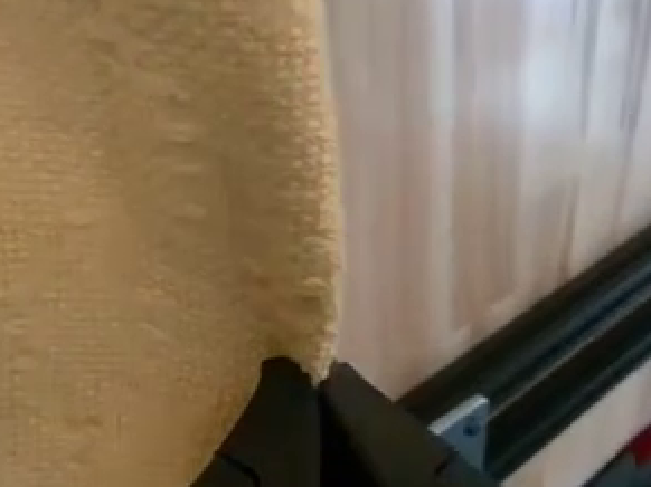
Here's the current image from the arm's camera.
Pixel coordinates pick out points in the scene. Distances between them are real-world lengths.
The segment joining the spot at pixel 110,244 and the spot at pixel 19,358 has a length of 3.3 centimeters.
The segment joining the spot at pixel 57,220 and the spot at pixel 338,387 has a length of 8.3 centimeters.
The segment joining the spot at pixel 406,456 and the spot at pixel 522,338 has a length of 26.9 centimeters.
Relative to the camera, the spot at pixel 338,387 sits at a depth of 9.4 centimeters.
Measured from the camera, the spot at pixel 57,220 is 14.8 centimeters away.
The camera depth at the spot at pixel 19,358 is 15.2 centimeters.
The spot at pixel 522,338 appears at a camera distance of 33.1 centimeters.
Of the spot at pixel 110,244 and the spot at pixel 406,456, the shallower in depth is the spot at pixel 406,456.
